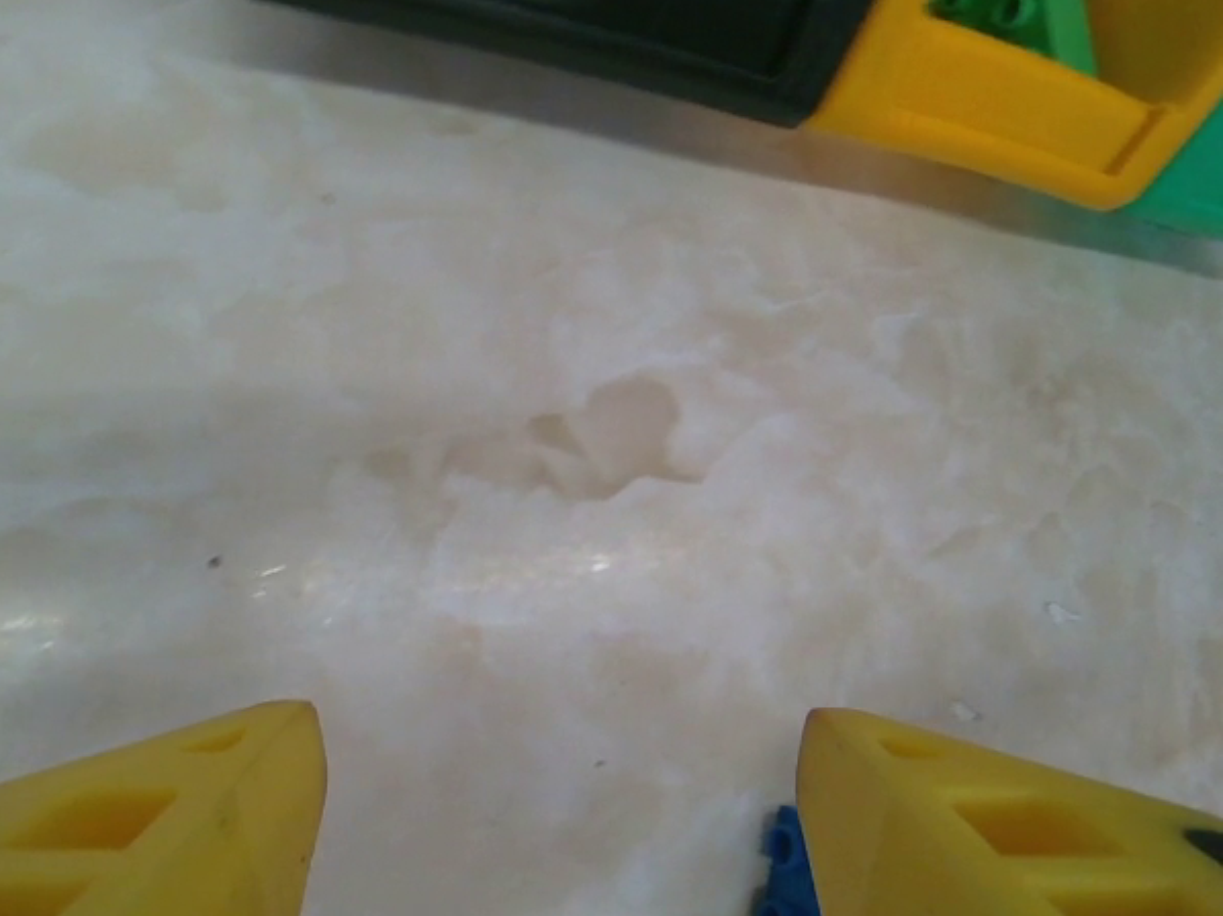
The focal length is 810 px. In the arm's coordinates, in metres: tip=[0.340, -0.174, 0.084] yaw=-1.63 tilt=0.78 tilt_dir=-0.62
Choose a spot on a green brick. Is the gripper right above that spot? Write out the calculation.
Green brick: at (1025, 1)
Where the gripper would land: (392, 689)
Gap right in the picture ≈ 0.159 m
Gap up in the picture ≈ 0.181 m
Picture right, in the arm's axes = (cos(yaw), sin(yaw)) = (cos(-1.63), sin(-1.63)) = (-0.059, -0.998)
Picture up, in the arm's axes = (-sin(yaw), cos(yaw)) = (0.998, -0.059)
Move = gap right × picture right + gap up × picture up = 0.159 × (-0.059, -0.998) + 0.181 × (0.998, -0.059) = (0.171, -0.169) m
Target = tip + move = (0.340, -0.174) + (0.171, -0.169) = (0.511, -0.343) m
Length of the move = √(0.171² + (-0.169)²) = 0.240 m
Lined up (within 0.02 m)? 0.240 ≥ 0.02, so no
